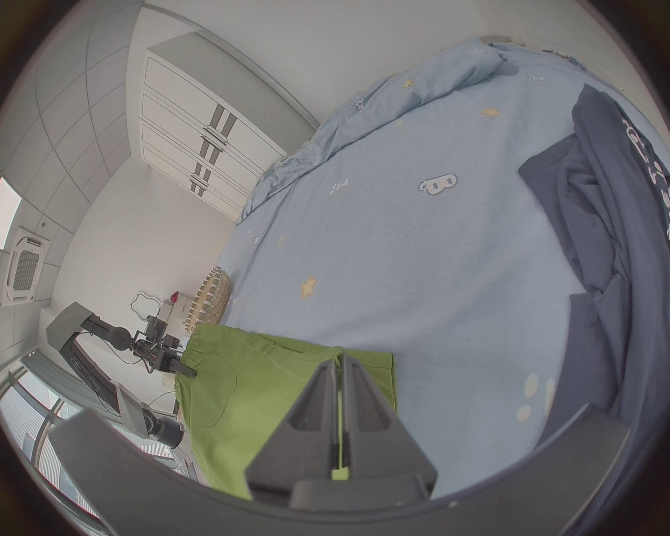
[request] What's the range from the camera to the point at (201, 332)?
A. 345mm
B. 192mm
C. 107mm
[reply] A.
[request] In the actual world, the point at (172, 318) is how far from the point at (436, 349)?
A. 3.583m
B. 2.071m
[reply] A.
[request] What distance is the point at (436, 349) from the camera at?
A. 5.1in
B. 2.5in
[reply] A.
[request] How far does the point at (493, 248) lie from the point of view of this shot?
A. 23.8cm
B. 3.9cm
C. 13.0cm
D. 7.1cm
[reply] C.
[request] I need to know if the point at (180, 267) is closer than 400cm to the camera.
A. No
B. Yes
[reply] B.
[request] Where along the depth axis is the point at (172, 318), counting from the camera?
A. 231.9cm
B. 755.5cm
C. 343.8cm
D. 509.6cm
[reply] A.
